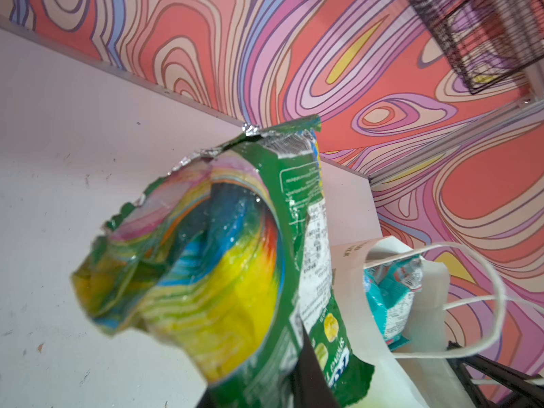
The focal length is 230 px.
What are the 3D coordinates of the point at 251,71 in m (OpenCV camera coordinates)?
(-0.045, -0.264, 0.479)

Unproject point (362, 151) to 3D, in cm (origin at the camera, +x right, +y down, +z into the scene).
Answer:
(29.4, -16.3, 76.5)

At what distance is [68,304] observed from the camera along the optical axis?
27.1cm

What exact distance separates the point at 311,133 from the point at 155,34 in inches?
16.94

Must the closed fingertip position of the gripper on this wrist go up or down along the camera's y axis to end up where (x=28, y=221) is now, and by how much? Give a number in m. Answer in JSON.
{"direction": "up", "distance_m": 0.028}

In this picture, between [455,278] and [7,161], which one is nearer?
[7,161]

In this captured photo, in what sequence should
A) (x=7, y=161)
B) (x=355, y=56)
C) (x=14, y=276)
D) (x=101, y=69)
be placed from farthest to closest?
(x=355, y=56)
(x=101, y=69)
(x=7, y=161)
(x=14, y=276)

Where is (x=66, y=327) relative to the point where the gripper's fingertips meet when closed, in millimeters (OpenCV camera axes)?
(-244, 91, 167)

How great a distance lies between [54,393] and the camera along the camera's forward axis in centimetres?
24.2

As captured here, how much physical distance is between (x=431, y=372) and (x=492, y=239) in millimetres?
508

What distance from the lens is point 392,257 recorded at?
258 mm

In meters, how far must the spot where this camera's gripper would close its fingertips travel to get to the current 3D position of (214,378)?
0.037

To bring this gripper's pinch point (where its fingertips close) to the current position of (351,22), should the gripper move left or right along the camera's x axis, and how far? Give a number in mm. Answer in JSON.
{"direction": "right", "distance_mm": 150}

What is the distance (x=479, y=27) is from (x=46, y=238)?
76.7 cm

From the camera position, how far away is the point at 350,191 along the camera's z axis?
2.502 ft

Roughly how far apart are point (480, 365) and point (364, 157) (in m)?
0.627

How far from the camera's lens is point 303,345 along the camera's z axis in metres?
0.074

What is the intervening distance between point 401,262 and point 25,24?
65.3 centimetres

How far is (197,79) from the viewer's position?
0.478 meters

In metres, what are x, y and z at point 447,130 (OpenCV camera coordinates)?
(0.525, -0.206, 0.712)

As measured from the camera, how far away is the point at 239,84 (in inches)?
19.81

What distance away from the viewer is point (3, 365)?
0.227 meters

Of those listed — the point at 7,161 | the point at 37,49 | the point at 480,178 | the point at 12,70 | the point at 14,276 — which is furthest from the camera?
the point at 480,178

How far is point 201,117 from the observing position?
495 mm

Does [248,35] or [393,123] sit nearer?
[248,35]

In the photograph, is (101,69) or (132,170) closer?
(132,170)

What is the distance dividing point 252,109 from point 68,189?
40.6 centimetres
